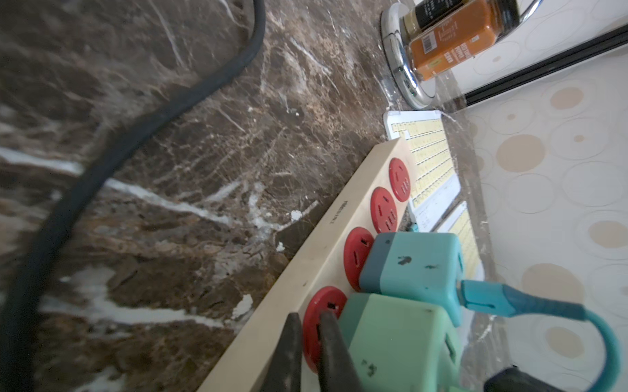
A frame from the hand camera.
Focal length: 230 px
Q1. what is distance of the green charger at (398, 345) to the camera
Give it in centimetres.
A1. 8.4 cm

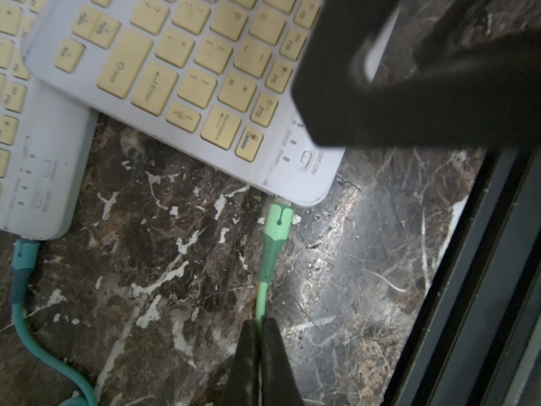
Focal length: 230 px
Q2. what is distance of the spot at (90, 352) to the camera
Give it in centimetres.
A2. 12.1 cm

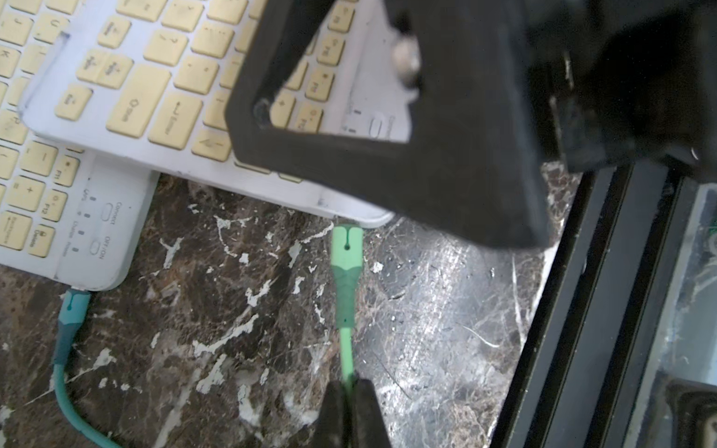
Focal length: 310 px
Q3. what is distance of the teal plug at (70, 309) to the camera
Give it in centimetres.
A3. 14.3 cm

